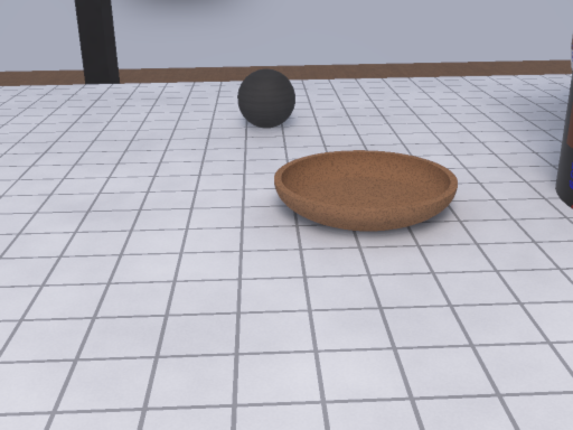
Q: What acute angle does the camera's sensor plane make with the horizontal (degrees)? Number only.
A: 68
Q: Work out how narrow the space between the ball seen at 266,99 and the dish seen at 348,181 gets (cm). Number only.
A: 10
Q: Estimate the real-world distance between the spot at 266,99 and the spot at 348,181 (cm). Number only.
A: 12
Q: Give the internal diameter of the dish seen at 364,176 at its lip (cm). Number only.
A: 8
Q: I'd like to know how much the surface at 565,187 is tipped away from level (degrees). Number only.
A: 90
